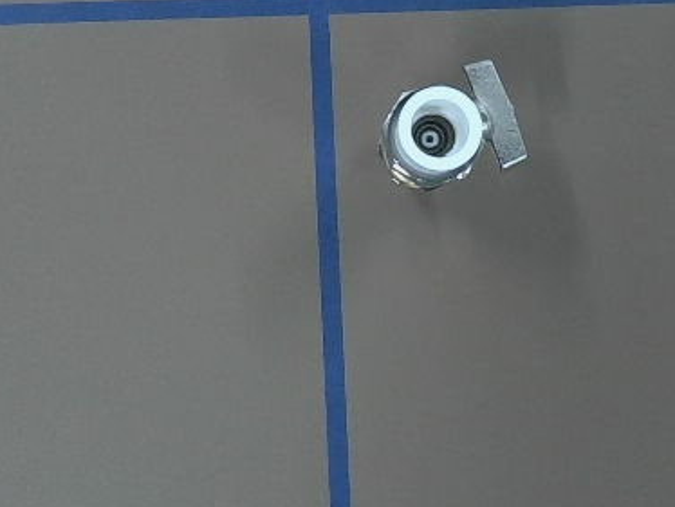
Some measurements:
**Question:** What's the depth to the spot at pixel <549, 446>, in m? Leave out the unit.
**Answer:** 0.423

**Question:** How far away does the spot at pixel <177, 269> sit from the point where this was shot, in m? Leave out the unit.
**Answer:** 0.418

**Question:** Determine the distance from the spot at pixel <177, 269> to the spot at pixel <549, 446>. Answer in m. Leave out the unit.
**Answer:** 0.205

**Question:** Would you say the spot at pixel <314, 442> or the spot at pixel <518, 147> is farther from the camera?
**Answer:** spot at pixel <314, 442>

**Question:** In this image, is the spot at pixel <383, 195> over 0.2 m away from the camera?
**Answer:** Yes.

